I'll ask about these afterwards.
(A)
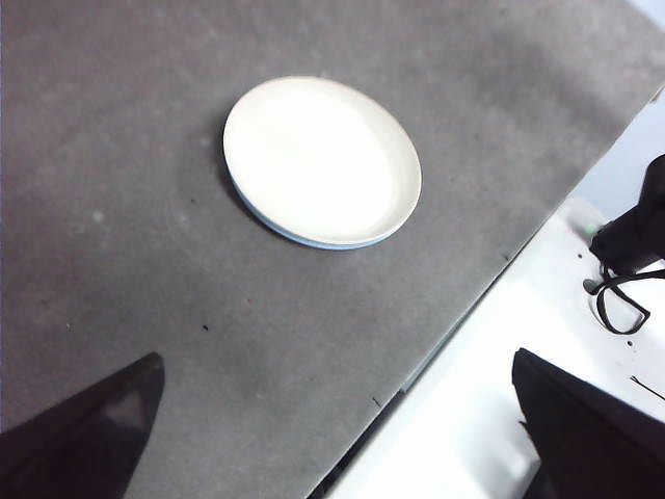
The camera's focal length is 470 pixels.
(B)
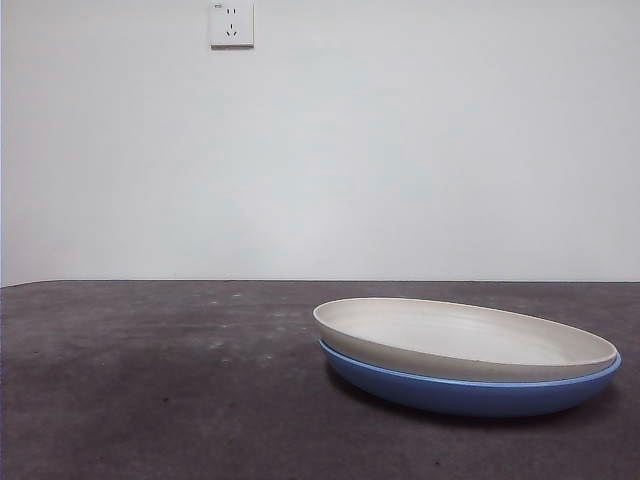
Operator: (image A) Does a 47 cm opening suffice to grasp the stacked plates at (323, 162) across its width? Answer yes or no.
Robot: Yes.
